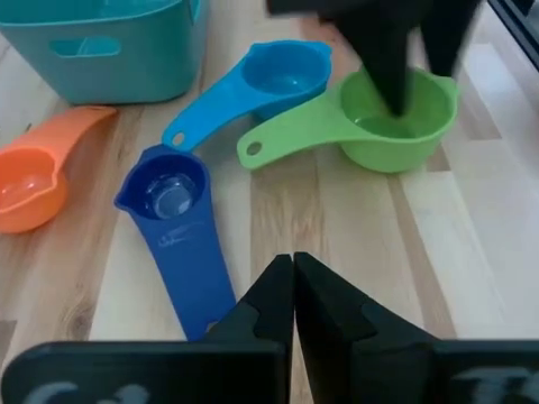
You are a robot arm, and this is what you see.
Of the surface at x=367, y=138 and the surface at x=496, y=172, the surface at x=367, y=138 is higher.
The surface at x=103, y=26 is 7.6cm above the tabletop.
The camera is 19.4cm above the tabletop.
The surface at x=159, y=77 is 2.9cm above the tabletop.
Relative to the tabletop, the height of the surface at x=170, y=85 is 1.8cm.
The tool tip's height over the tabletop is 9.2cm.
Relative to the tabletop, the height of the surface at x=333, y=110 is 4.1cm.
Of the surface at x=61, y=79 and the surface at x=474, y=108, the surface at x=61, y=79 is higher.
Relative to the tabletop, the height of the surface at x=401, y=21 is 8.9cm.
